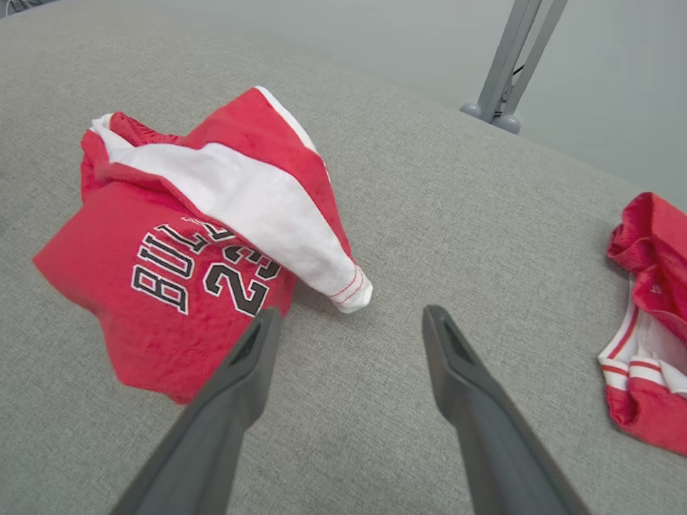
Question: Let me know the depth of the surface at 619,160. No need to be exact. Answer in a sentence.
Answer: I'd say 0.56 metres.

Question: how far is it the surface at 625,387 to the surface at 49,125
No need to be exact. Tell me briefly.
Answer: approx 0.47 metres

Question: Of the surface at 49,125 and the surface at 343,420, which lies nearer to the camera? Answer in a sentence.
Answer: Pretty sure it's the surface at 343,420.

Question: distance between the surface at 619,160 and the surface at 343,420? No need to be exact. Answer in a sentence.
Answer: They're about 0.63 metres apart.

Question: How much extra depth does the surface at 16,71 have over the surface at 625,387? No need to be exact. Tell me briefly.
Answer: About 0.16 metres further away.

